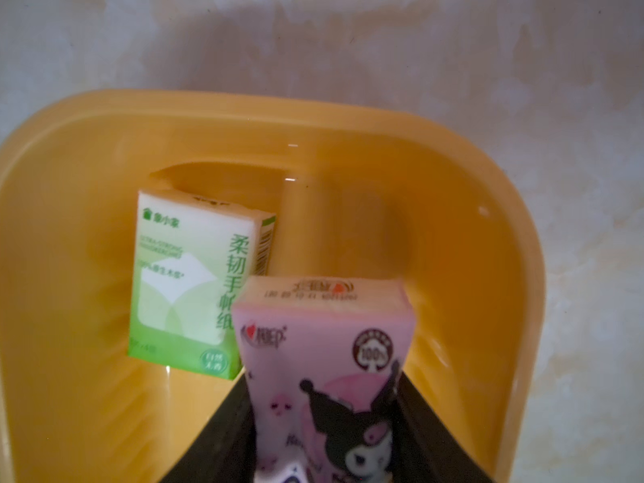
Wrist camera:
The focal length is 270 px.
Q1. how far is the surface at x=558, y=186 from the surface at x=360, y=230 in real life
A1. A string stretched from the surface at x=360, y=230 to the surface at x=558, y=186 would measure 9.7 cm.

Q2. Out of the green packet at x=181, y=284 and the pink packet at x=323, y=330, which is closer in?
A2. Measured from the camera, the closer of the green packet at x=181, y=284 and the pink packet at x=323, y=330 is the pink packet.

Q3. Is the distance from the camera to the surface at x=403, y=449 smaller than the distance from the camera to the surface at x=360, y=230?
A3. Yes

